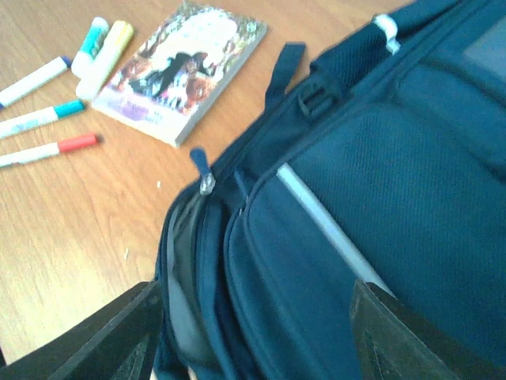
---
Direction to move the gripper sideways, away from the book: right.
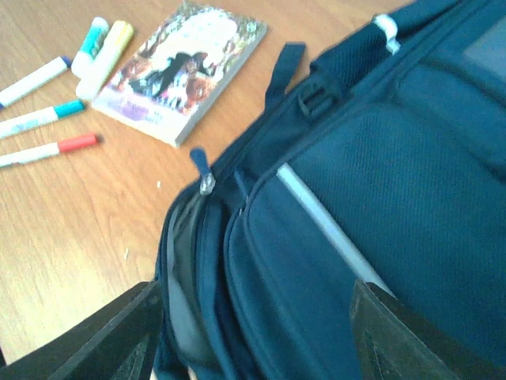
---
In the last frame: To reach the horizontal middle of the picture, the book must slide right.
